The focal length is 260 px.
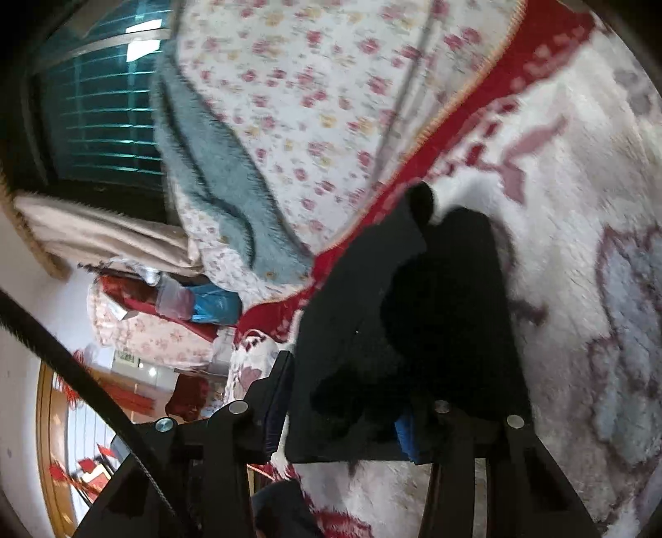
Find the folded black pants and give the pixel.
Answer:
(414, 331)

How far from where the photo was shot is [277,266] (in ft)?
2.04

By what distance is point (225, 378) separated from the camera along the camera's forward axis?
5.331 ft

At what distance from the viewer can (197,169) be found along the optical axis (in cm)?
50.0

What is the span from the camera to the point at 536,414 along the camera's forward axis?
7.0cm

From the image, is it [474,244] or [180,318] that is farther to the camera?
[180,318]

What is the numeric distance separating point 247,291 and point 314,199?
567 mm

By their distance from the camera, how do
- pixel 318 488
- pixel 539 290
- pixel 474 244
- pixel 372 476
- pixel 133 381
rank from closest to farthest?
pixel 539 290
pixel 474 244
pixel 372 476
pixel 318 488
pixel 133 381

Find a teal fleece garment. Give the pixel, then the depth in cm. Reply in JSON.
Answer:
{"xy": [215, 186], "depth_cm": 53.9}

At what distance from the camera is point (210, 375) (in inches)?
60.97

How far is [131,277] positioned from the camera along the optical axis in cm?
114.1

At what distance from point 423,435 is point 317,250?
1.630 feet

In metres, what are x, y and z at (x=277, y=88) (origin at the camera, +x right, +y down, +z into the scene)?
(-0.095, -0.345, 0.321)

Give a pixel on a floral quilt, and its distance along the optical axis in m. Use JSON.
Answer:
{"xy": [310, 83], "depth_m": 0.293}

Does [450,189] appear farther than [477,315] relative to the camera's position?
Yes

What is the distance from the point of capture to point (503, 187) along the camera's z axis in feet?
0.40

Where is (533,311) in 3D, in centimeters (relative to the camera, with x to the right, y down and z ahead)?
(8.7, 0.8, 8.6)

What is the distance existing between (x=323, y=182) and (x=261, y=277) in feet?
1.25

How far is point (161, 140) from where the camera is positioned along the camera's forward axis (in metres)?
0.43

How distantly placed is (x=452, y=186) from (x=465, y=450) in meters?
0.18

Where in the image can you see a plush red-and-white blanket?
(579, 207)
